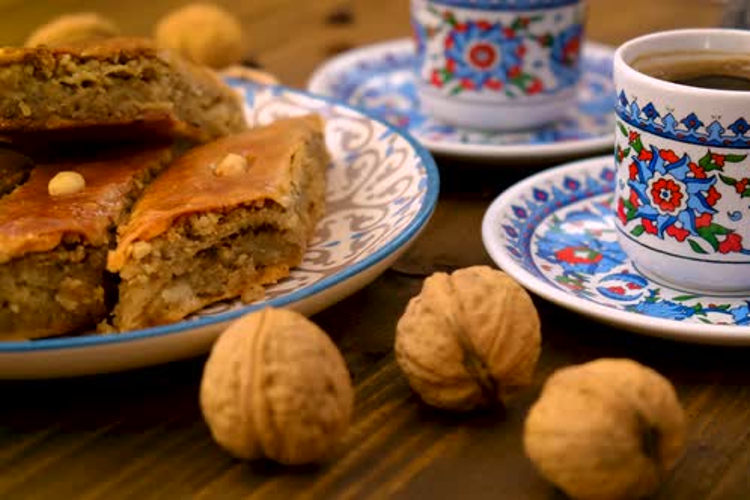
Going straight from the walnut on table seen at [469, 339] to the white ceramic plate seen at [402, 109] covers 22cm.
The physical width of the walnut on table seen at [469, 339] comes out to 3cm.
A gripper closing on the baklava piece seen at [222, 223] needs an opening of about 4cm.
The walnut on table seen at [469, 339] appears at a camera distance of 34cm.
